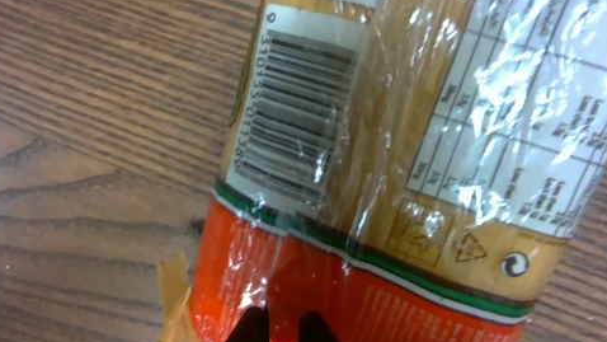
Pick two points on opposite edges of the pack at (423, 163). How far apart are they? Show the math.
Real size ≈ 7.3 cm
Edges: (238, 108), (581, 210)
Size in pixels = sqrt((581 - 238)^2 + (210 - 108)^2) = 358 px
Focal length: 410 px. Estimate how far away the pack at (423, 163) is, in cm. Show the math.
Depth = focal length * real size / size in pixels = 410 * 7.3 / 358 = 8.4 cm
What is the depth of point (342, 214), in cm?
8.5
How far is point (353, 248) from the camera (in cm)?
8.4
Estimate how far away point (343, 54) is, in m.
0.082
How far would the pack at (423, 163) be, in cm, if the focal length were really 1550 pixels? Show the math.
Depth = focal length * real size / size in pixels = 1550 * 7.3 / 358 = 31.6 cm
